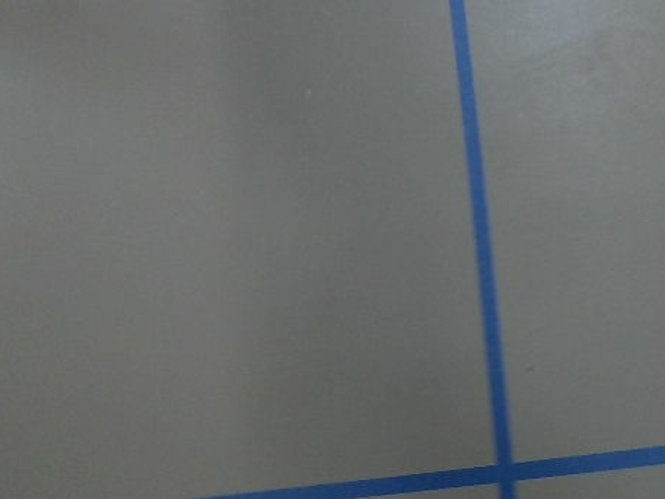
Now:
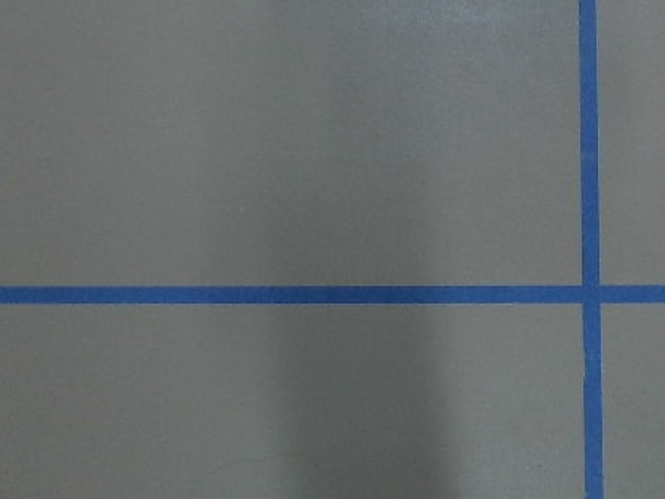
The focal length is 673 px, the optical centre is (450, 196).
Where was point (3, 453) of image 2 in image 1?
out of view
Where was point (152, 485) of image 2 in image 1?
out of view
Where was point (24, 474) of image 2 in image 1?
out of view
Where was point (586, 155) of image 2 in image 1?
out of view
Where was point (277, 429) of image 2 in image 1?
out of view
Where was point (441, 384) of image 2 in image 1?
out of view
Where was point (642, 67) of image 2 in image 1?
out of view
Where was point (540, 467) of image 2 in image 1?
out of view
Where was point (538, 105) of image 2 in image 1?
out of view
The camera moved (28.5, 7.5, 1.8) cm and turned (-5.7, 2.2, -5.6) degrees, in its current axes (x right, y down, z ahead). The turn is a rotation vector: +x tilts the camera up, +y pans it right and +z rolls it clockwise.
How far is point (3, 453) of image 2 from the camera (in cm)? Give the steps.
In image 1: out of view, so can't triangulate
Depth ≈ 38.4 cm
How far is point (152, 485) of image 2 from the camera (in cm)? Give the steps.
In image 1: out of view, so can't triangulate
Depth ≈ 37.9 cm
